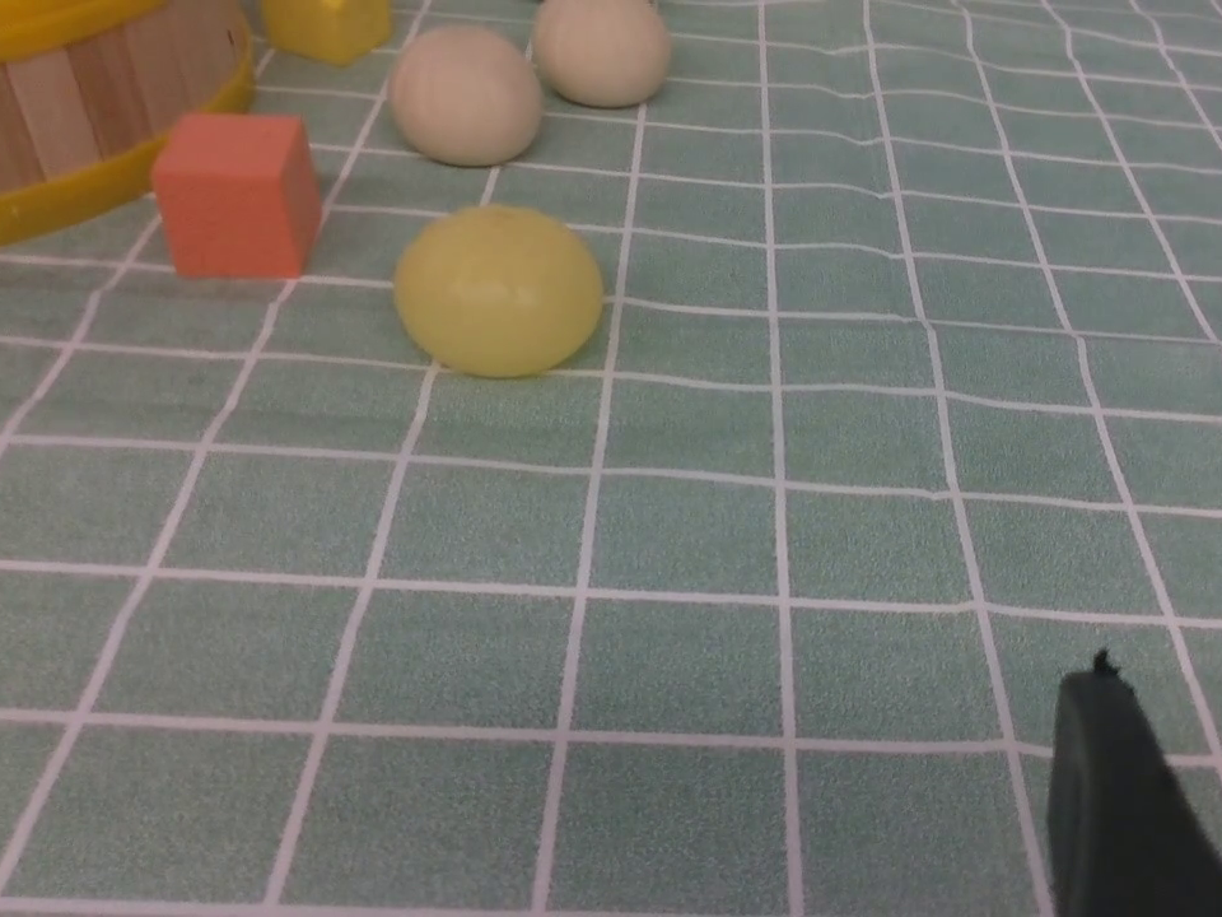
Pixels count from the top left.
Input: How wide must the gripper open to fit around the orange foam cube at x=234, y=173 (millimetres)?
Output: 47 millimetres
Input: how far away is the orange foam cube at x=234, y=173 from the camera in this shot
(in millimetres)
Output: 325 millimetres
